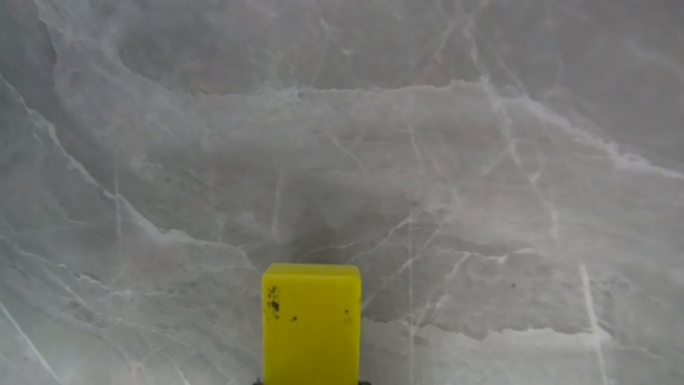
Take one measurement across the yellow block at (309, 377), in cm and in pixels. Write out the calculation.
Real size ≈ 2.7 cm
Edges: (264, 377), (357, 377)
Apparent size = 357 − 264 = 93 px
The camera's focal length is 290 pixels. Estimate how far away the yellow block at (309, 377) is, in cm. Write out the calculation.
Depth = focal length × real size ÷ apparent size = 290 × 2.7 ÷ 93 = 8.4 cm
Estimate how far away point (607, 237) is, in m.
0.094
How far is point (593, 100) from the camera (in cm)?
9.4
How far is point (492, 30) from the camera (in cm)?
9.9
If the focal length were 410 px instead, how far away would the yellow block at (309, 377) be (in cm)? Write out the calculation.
Depth = focal length × real size ÷ apparent size = 410 × 2.7 ÷ 93 = 11.9 cm
